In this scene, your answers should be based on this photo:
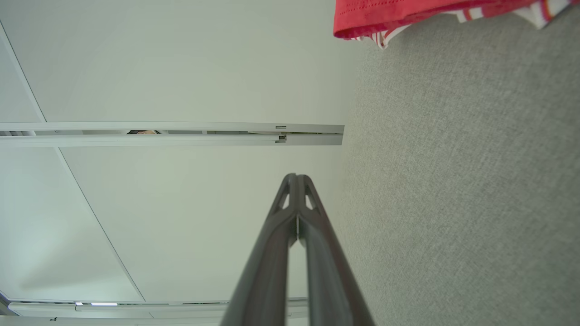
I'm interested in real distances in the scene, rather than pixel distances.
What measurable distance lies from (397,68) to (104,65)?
0.789 meters

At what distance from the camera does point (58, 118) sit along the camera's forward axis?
699 mm

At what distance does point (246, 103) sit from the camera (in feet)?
2.325

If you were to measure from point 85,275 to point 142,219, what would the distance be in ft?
1.862

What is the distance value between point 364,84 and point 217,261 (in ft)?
3.314

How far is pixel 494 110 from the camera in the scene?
5.06 inches

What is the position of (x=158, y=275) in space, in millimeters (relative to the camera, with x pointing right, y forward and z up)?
(-633, 1063, -549)

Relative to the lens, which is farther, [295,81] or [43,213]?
[43,213]

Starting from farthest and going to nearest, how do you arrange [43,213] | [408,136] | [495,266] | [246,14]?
[43,213] > [246,14] > [408,136] > [495,266]

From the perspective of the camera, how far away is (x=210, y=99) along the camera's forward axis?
697 millimetres

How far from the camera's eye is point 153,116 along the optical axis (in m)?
0.714

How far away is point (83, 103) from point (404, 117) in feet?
2.964

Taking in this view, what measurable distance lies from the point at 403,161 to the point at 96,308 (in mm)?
1721

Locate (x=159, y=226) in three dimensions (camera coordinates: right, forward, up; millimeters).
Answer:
(-531, 908, -263)

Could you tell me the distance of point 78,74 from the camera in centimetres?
64.0

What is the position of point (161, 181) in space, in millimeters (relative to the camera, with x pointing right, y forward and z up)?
(-467, 809, -72)

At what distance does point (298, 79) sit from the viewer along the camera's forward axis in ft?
2.230

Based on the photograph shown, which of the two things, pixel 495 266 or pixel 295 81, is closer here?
pixel 495 266

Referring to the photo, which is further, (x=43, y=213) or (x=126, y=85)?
(x=43, y=213)

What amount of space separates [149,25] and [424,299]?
80.1 centimetres

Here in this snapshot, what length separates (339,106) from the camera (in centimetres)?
72.9

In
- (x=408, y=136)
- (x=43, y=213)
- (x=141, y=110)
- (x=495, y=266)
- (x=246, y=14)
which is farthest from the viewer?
(x=43, y=213)

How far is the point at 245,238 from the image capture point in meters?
0.964
